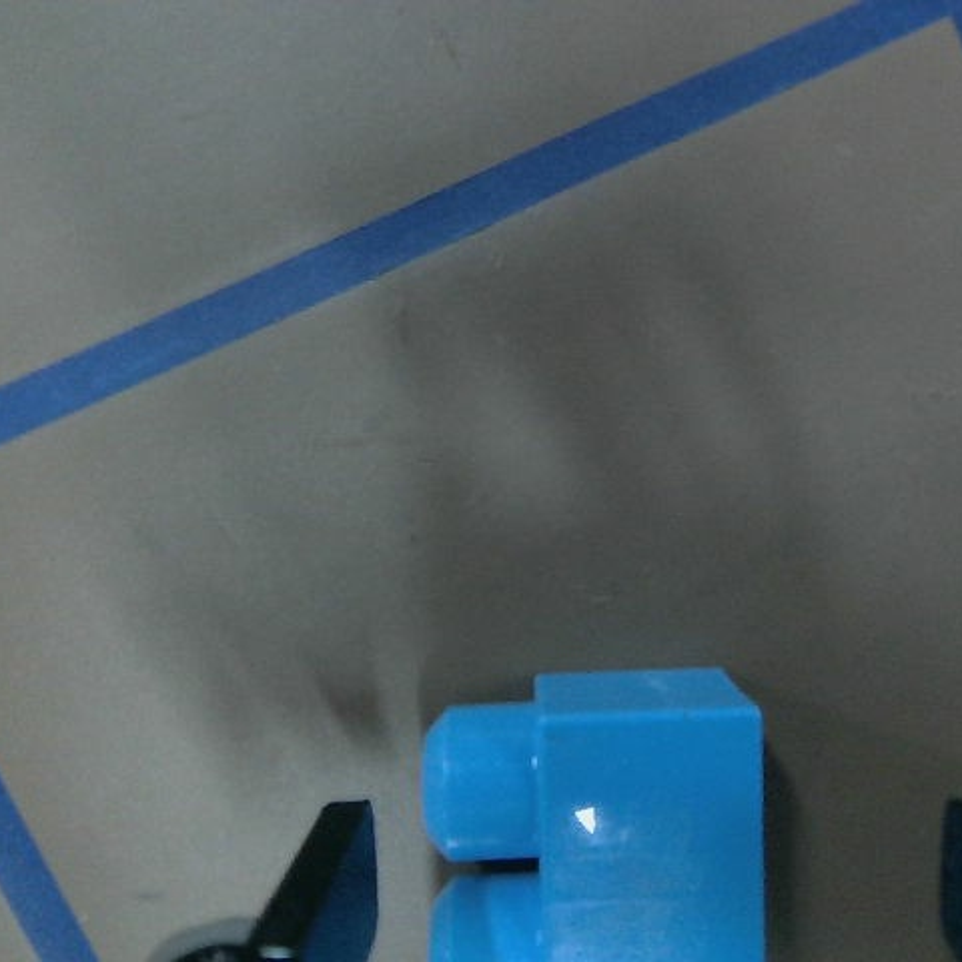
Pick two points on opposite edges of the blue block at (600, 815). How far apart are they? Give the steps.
Physical size ≈ 5.7 cm
Endpoints: (425, 815), (760, 815)
Apparent size = 760 - 425 = 335 px
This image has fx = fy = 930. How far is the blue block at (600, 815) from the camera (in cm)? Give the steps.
Distance = focal length × physical size / apparent size = 930 × 5.7 / 335 = 15.8 cm
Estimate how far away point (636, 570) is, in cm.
18.4
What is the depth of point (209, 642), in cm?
17.8
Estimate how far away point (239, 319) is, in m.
0.176
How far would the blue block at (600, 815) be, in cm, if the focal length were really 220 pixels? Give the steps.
Distance = focal length × physical size / apparent size = 220 × 5.7 / 335 = 3.7 cm
